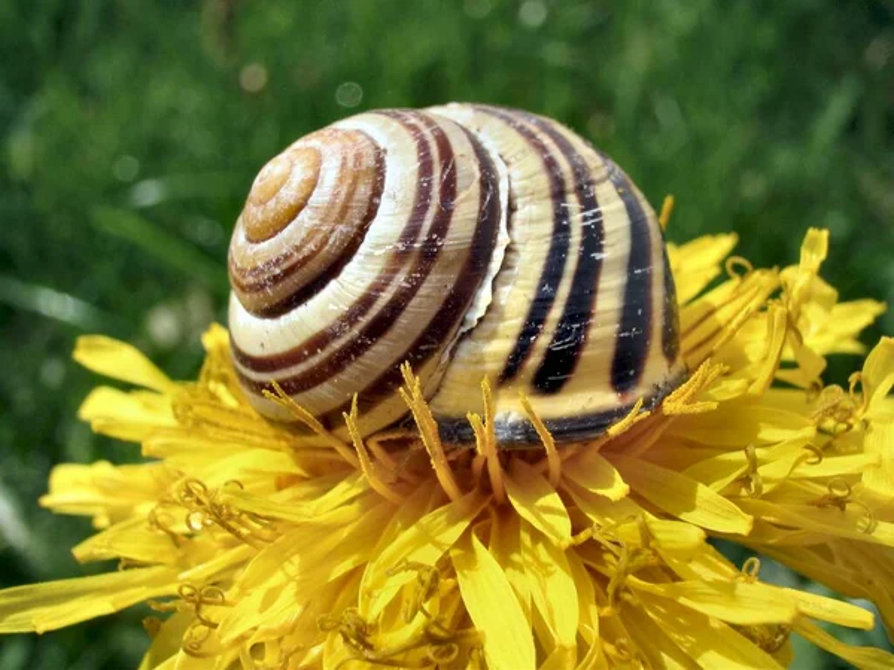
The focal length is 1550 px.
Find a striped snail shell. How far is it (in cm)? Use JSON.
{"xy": [453, 274], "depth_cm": 7.1}
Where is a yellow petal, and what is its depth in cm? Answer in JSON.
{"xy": [727, 600], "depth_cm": 6.8}
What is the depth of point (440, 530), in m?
0.07
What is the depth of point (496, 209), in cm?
7.3
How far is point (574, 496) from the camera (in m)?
0.07
